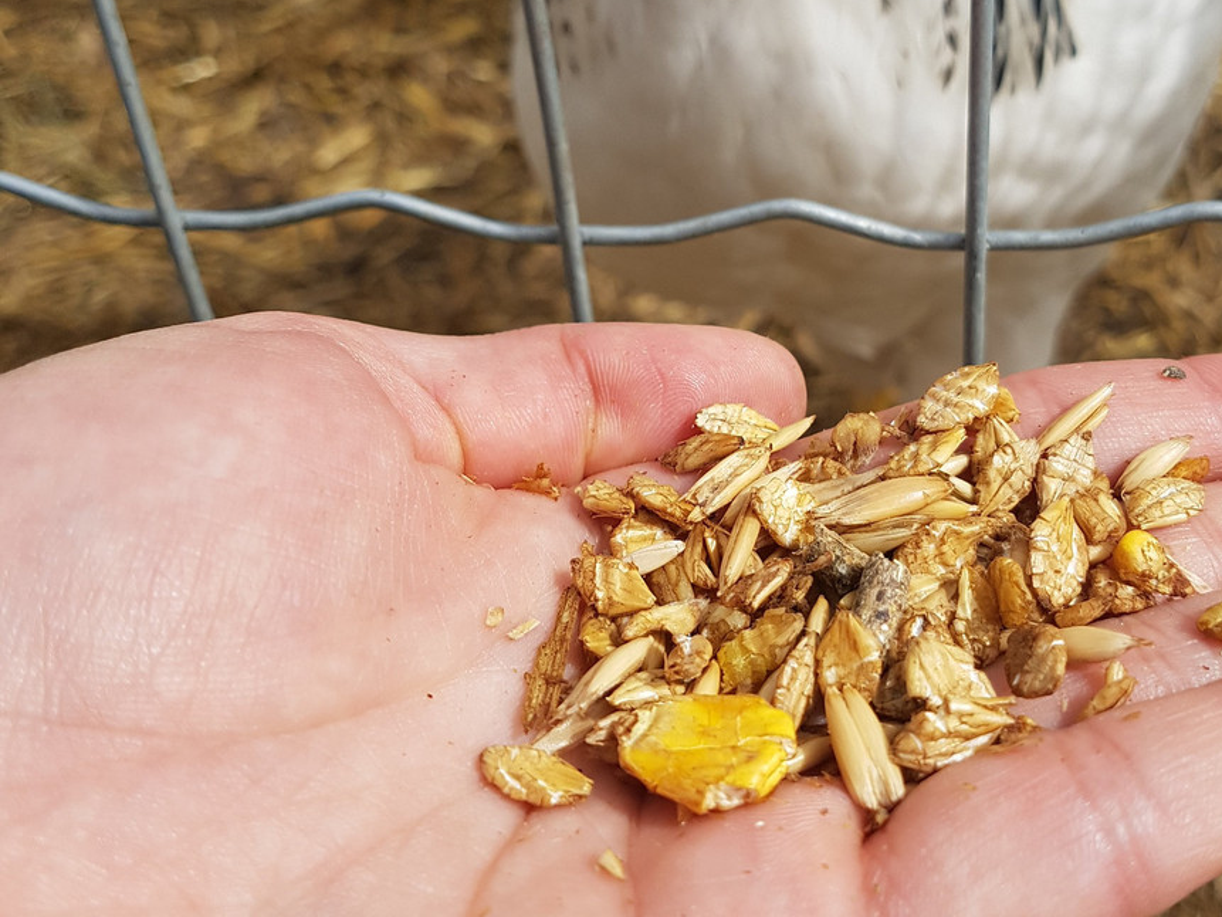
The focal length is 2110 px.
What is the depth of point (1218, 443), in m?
0.271
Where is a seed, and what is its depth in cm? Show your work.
Location: (708, 748)
Endpoints: (618, 748), (796, 748)
Size in the image = 796 - 618 = 178 px
Physical size: about 1.9 cm
Depth = focal length * physical size / size in the image = 2110 * 1.9 / 178 = 22.5 cm
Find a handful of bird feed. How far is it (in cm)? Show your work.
Location: (848, 596)
Endpoints: (486, 750), (1198, 487)
Size in the image = sqrt((1198 - 486)^2 + (750 - 487)^2) = 759 px
Physical size: about 9.1 cm
Depth = focal length * physical size / size in the image = 2110 * 9.1 / 759 = 25.3 cm
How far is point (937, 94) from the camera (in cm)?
29.6
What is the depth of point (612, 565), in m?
0.254
